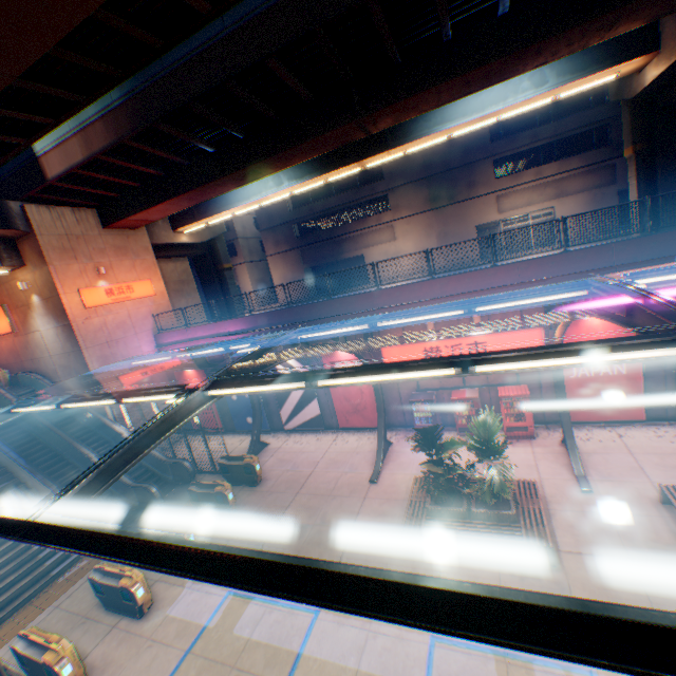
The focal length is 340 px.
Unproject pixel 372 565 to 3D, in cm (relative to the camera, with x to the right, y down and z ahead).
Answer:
(23, 150, 223)

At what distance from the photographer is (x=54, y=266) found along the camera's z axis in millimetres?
17297

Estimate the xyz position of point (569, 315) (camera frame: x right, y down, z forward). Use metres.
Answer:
(6.18, -0.61, 9.01)

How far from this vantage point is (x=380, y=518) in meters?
11.6

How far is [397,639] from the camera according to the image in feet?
25.8

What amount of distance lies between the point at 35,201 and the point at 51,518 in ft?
70.1

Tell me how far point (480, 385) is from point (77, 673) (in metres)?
15.7

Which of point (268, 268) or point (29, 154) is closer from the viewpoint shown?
point (29, 154)

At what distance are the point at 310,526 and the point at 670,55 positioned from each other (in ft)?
72.9

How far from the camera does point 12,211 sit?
16312 mm

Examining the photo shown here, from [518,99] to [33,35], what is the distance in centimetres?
1760

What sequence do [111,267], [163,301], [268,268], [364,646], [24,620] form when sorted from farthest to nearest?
[268,268] → [163,301] → [111,267] → [24,620] → [364,646]

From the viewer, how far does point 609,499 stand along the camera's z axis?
1021cm

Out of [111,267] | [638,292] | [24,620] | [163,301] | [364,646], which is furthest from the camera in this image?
[163,301]

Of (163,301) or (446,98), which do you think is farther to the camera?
(163,301)

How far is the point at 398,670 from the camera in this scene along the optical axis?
23.9 ft

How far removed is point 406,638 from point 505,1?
17.8 meters

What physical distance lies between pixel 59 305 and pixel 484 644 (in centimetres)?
2217

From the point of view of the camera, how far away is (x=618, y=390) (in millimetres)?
13070

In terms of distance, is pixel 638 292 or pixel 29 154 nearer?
pixel 638 292

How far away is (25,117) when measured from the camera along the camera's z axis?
10.6 m

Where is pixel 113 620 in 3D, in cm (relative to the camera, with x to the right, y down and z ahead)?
(-675, 850, 1017)

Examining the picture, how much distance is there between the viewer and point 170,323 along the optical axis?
75.9 ft
